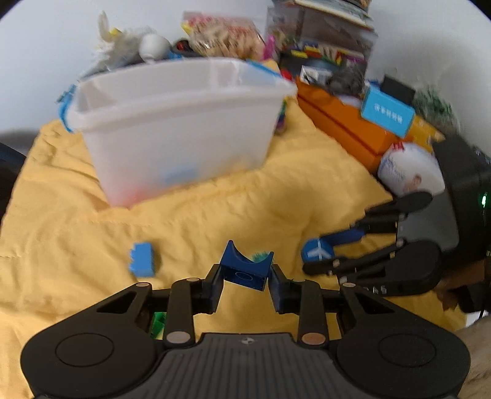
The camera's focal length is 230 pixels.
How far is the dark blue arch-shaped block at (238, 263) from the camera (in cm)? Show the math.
Physical size ≈ 2.9 cm
Edges: (221, 258), (269, 272)
Size in the image = √((269 - 221)² + (272 - 258)²) = 50 px
Depth = focal length · physical size / size in the image = 230 · 2.9 / 50 = 13.3 cm
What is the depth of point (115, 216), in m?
0.229
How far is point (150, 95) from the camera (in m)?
0.294
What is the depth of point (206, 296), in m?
0.100
